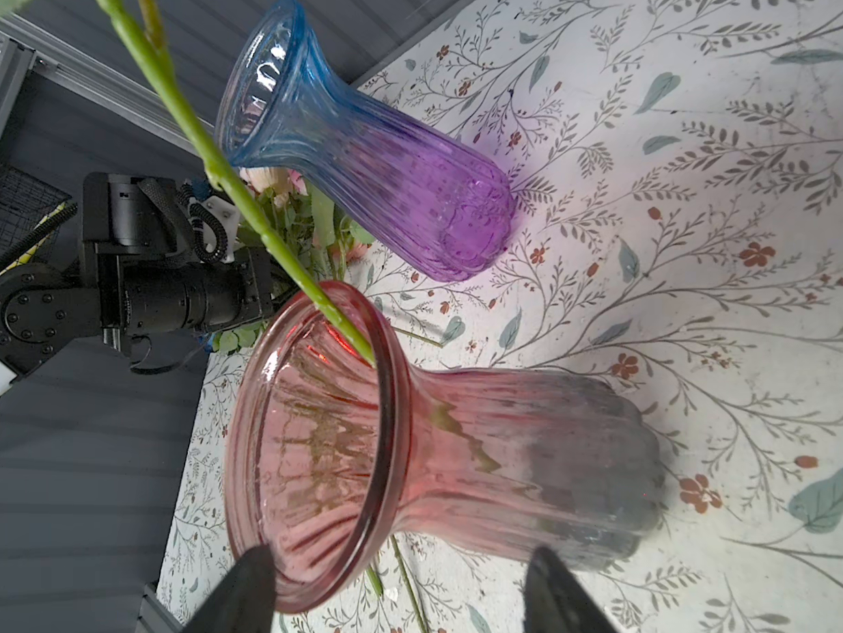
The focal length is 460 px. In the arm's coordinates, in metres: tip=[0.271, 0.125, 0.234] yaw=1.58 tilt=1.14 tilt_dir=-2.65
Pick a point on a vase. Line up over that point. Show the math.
Vase: pixel (420, 191)
Going straight down, the gripper lands at: (706, 559)
Error right in the image ≈ -0.090 m
Error up in the image ≈ 0.216 m
Image right, in the arm's axes = (cos(yaw), sin(yaw)) = (cos(1.58), sin(1.58)) = (-0.009, 1.000)
Image up, in the arm's axes = (-sin(yaw), cos(yaw)) = (-1.000, -0.009)
Move = error right * image right + error up * image up = -0.090 * (-0.009, 1.000) + 0.216 * (-1.000, -0.009) = (-0.215, -0.092) m
Goal = tip + move = (0.271, 0.125) + (-0.215, -0.092) = (0.056, 0.033) m
Length of the move = sqrt((-0.215)^2 + (-0.092)^2) = 0.234 m
Lined up before moving (within 0.02 m)? 0.234 >= 0.02, so no
